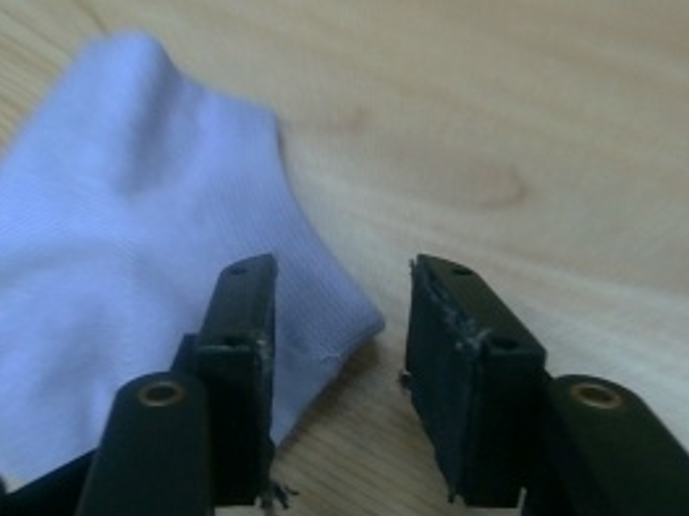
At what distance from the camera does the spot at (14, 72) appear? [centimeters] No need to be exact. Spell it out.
Fifteen centimetres.

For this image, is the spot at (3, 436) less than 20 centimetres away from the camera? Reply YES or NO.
YES.

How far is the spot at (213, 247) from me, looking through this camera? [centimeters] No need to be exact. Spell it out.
Eleven centimetres.

